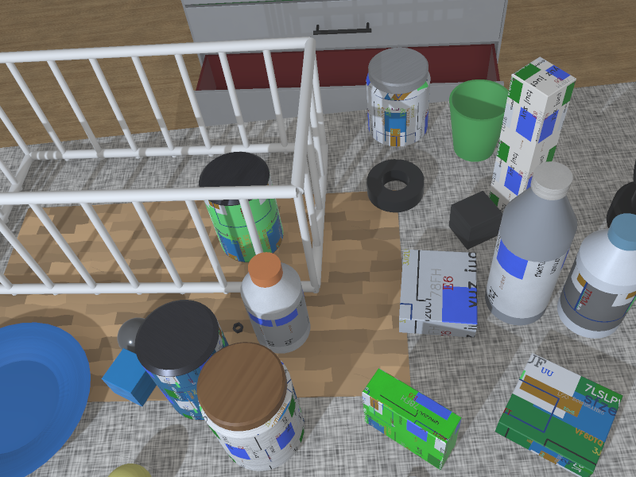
**Question:** How far is it from the box located at <439, 293> over to the block located at <475, 219>? (in mm) Reply in plain English.
**Answer:** roughly 96 mm

**Question:** How far is it from point <125, 469> over to point <567, 204>? (in mm) Reply in plain English.
**Answer:** roughly 440 mm

**Question:** How far is it from point <579, 30> over to point <56, 275>? (in mm) Reply in plain English.
**Answer:** roughly 2043 mm

**Question:** How far is it from point <271, 362> over to point <62, 394>? (in mm) Reply in plain English.
**Answer:** roughly 256 mm

**Question:** Which sits in front relative to the camera, point <567, 204> or the block located at <475, 219>? Reply in plain English.
**Answer:** point <567, 204>

**Question:** For this image, determine the depth of the box located at <439, 293>. (in mm) Reply in plain English.
**Answer:** 632 mm.

**Question:** which one closer to camera, point <281, 46> or point <271, 362>? Reply in plain English.
**Answer:** Point <271, 362>, by the look of it.

